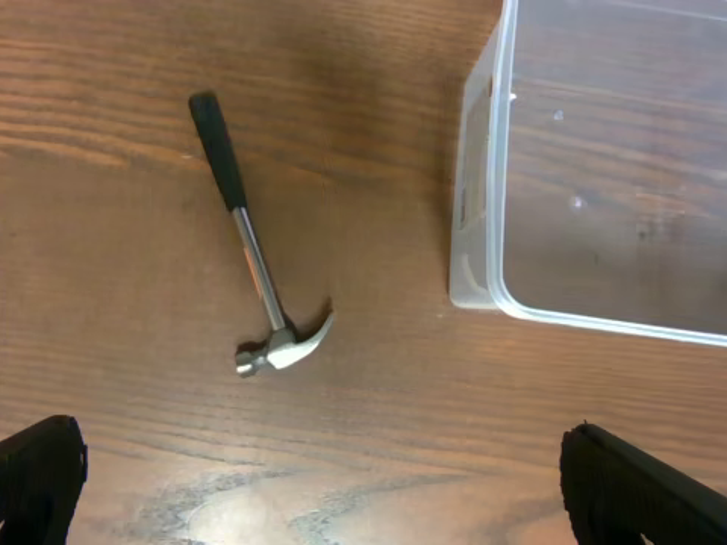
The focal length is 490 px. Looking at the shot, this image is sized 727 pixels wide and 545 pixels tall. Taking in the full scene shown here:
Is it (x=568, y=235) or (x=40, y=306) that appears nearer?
(x=40, y=306)

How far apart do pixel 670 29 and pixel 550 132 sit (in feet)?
0.432

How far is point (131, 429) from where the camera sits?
284 millimetres

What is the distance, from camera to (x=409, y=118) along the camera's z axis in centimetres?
34.0

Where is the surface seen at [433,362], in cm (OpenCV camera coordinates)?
(4.4, 5.8, 31.9)

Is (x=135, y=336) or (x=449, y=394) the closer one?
(x=135, y=336)

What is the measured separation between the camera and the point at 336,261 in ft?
1.045

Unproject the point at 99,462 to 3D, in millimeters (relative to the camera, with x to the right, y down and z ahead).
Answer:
(-157, 113, 278)

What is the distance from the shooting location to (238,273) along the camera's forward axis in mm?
307

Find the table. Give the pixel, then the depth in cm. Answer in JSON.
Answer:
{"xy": [321, 492], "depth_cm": 29.6}

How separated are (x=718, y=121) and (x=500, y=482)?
0.304 m

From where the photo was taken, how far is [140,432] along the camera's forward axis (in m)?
0.284

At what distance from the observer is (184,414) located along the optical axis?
290 mm

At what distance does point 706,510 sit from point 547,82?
13.76 inches

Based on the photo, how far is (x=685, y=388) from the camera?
344 millimetres

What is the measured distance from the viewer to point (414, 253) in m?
0.328

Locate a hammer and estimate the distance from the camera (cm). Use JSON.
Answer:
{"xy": [253, 244], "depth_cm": 30.5}

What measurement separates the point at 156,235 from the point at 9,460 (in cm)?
25.0

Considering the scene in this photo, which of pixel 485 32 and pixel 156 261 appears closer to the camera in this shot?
pixel 156 261
